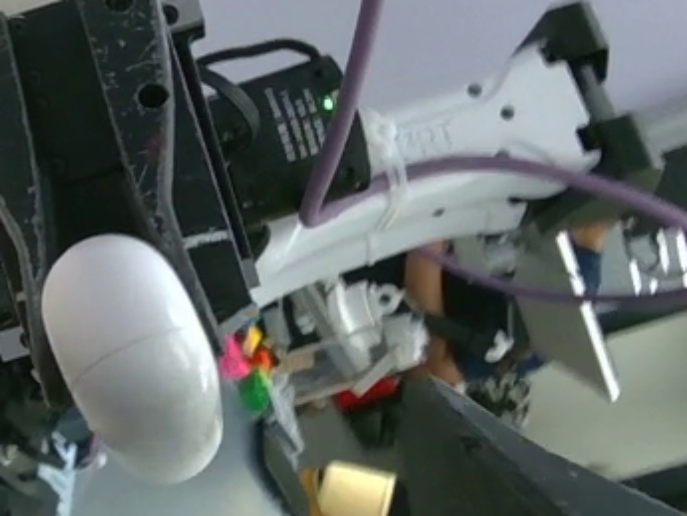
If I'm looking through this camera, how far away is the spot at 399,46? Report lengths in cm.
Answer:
79.9 cm
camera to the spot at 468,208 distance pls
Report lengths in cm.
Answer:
48.1 cm
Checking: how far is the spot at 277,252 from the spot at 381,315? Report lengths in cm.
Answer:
117.9 cm
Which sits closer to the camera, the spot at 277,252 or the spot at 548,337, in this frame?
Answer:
the spot at 277,252
